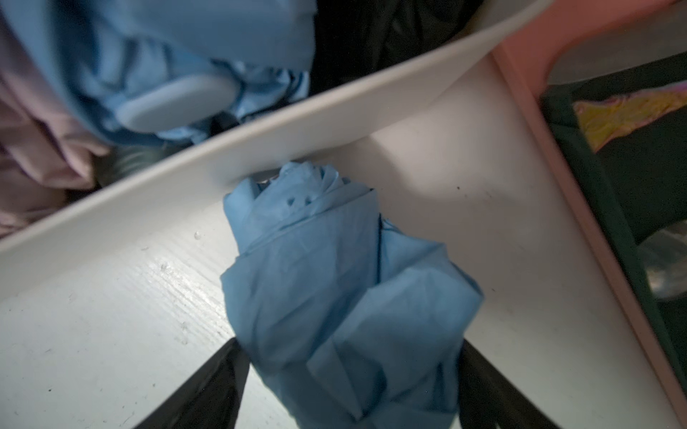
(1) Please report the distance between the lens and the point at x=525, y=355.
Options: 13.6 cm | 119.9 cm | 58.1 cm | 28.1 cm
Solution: 13.6 cm
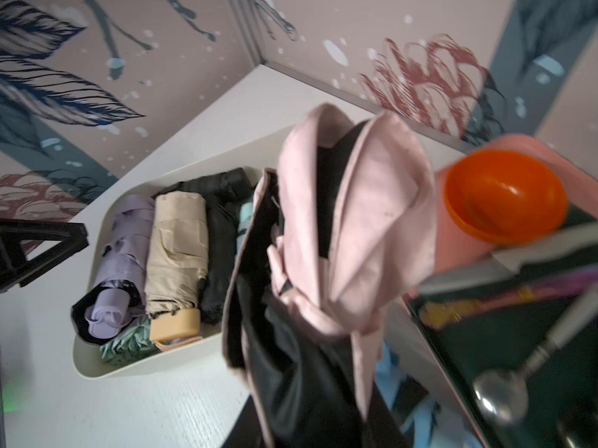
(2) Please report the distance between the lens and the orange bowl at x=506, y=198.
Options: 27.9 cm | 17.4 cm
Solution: 27.9 cm
